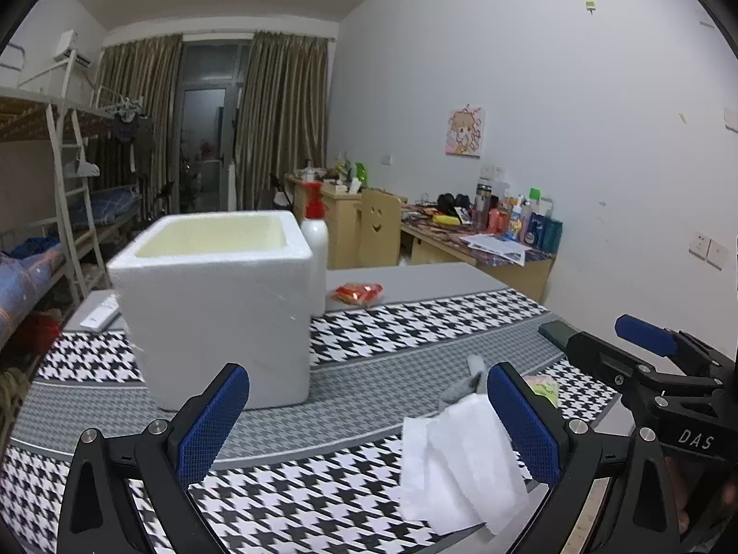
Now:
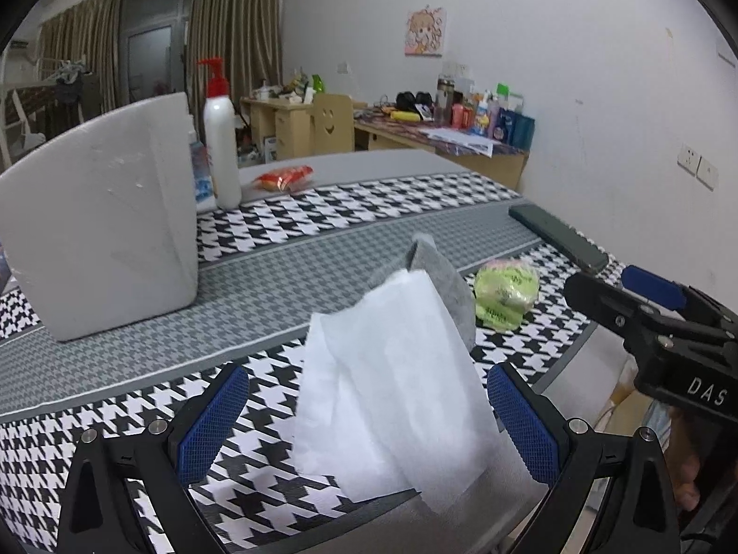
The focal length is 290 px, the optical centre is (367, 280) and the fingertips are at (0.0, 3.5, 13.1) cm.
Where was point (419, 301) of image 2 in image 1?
[483, 415]
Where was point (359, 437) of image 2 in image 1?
[443, 496]
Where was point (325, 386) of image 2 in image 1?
[419, 466]
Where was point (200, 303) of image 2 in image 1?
[311, 401]
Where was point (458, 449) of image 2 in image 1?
[504, 501]
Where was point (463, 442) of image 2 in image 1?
[507, 498]
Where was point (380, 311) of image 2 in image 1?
[459, 420]
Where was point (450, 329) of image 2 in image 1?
[500, 431]
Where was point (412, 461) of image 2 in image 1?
[479, 507]
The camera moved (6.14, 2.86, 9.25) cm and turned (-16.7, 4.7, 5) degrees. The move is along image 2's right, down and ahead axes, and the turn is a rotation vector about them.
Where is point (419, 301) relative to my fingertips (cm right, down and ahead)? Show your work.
In image 1: (483, 415)
Lens distortion: too large to triangulate
Depth by eye ≈ 16.4 cm
Right of the camera = (x - centre x) · depth / focal length = (419 - 367) · 16.4 / 290 = 2.9 cm
Down from the camera = (y - centre y) · depth / focal length = (301 - 280) · 16.4 / 290 = 1.2 cm
Offset = (right, down, depth) - fingertips = (2.9, 1.2, 16.4) - (0.0, 3.5, 13.1) = (2.9, -2.3, 3.3) cm
Between the fingers? no
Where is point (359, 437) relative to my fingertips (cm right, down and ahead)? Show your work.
In image 1: (443, 496)
Lens distortion: too large to triangulate
Depth by eye ≈ 13.8 cm
Right of the camera ≈ -0.4 cm
Down from the camera ≈ 8.3 cm
Offset = (right, down, depth) - fingertips = (-0.4, 8.3, 13.8) - (0.0, 3.5, 13.1) = (-0.4, 4.8, 0.7) cm
Between the fingers? no
